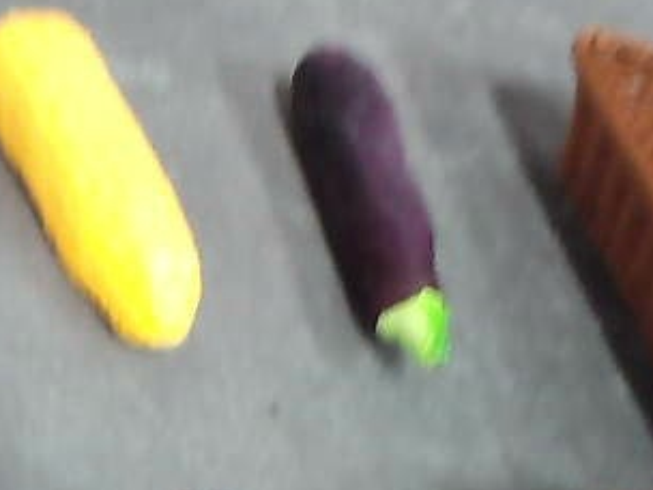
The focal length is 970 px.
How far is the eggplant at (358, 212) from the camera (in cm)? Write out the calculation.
Real span ≈ 4.2 cm
Edges: (321, 225), (419, 192)
Apparent span = √((419 - 321)² + (225 - 192)²) = 103 px
Depth = focal length × real span / apparent span = 970 × 4.2 / 103 = 39.6 cm
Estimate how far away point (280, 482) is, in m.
0.31
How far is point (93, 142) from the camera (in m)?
0.32
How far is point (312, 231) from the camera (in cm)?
39.7
